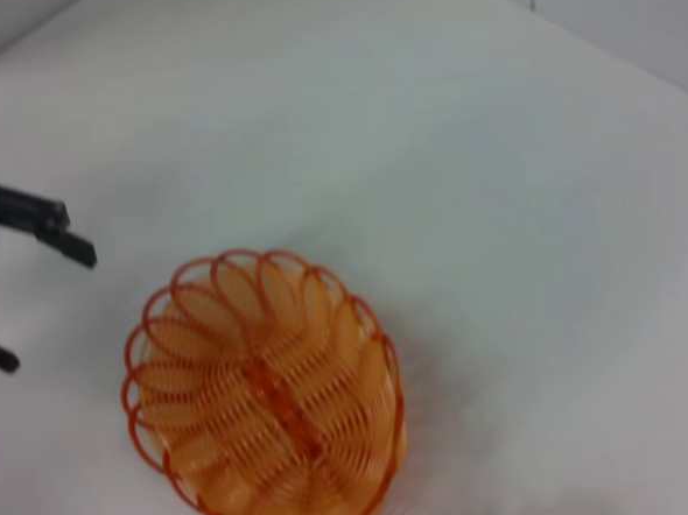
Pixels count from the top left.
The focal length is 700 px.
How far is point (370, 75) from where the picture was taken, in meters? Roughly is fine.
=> Roughly 0.50m from the viewpoint.
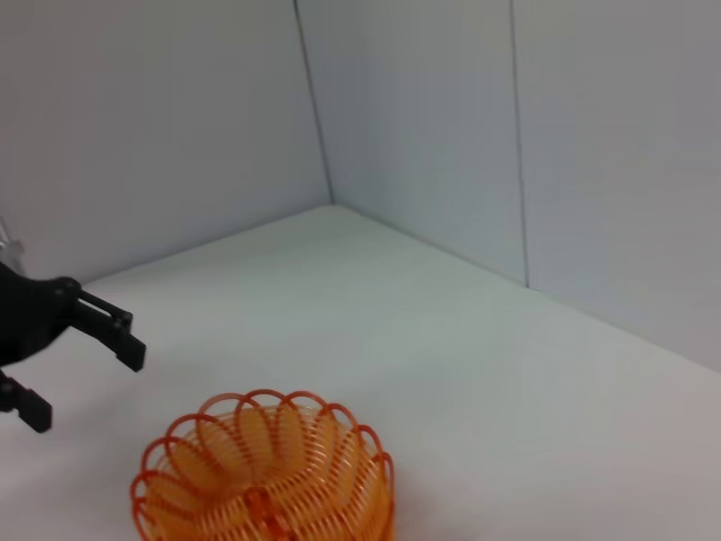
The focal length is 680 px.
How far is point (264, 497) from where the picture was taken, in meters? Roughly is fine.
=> Roughly 0.39m from the viewpoint.
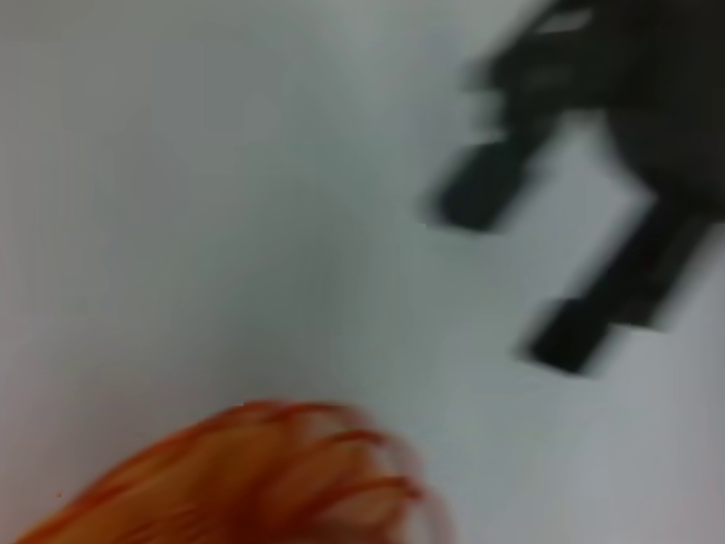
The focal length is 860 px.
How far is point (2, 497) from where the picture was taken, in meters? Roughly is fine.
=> Roughly 0.22m from the viewpoint.
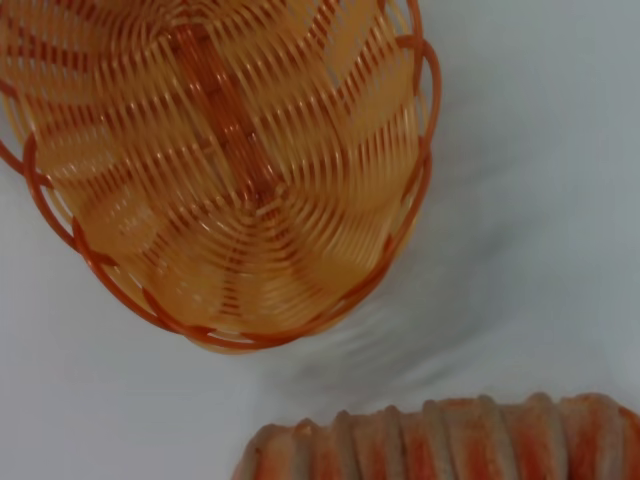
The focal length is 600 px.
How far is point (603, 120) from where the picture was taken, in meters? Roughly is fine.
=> Roughly 0.22m from the viewpoint.
